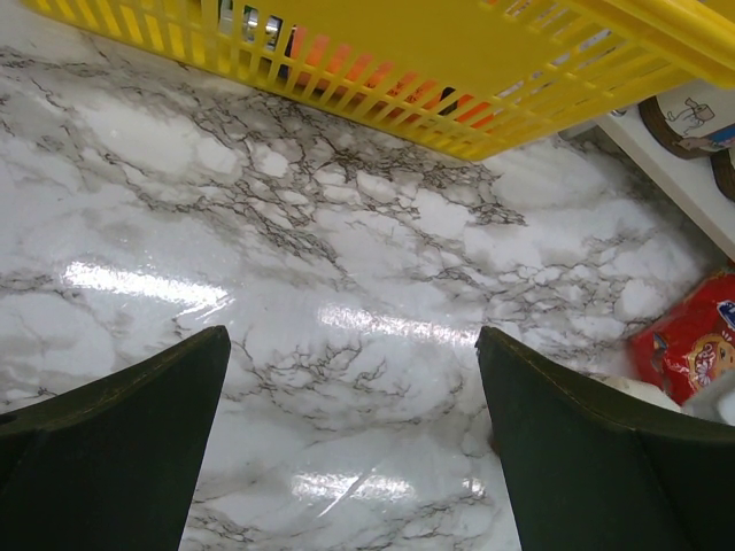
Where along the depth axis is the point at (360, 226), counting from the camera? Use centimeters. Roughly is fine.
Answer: Approximately 39 centimeters
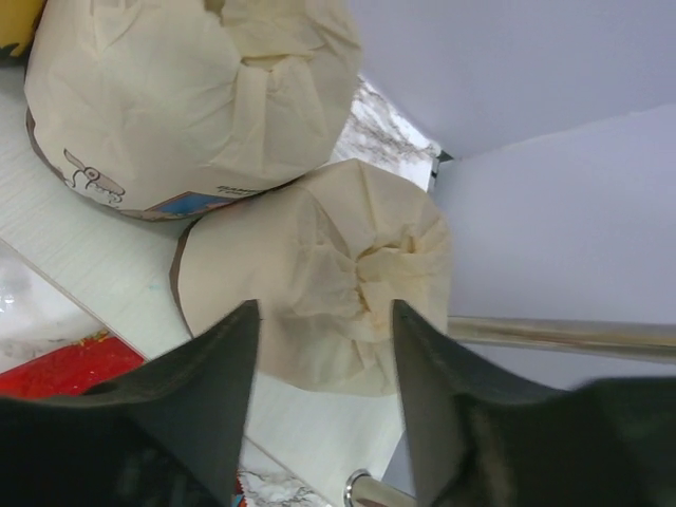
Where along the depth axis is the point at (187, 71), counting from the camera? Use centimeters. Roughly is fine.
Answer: Approximately 13 centimeters
